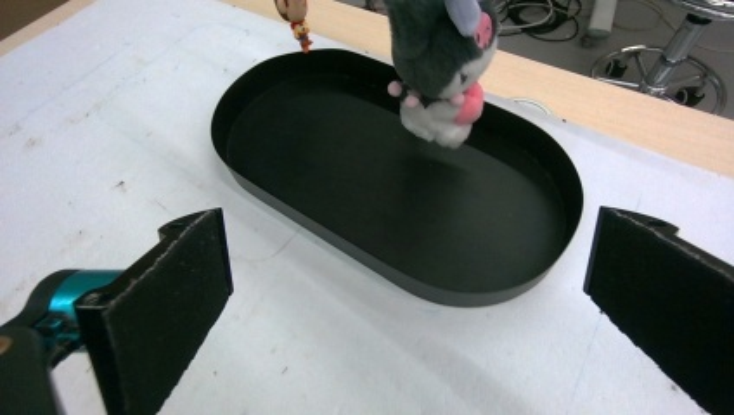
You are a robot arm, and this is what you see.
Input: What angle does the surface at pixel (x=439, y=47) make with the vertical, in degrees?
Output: 22
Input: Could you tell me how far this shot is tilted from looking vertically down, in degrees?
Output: 32
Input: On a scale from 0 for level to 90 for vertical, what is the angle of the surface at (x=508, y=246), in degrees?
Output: 1
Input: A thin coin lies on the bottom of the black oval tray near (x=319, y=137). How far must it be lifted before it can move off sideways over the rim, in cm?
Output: 2.7
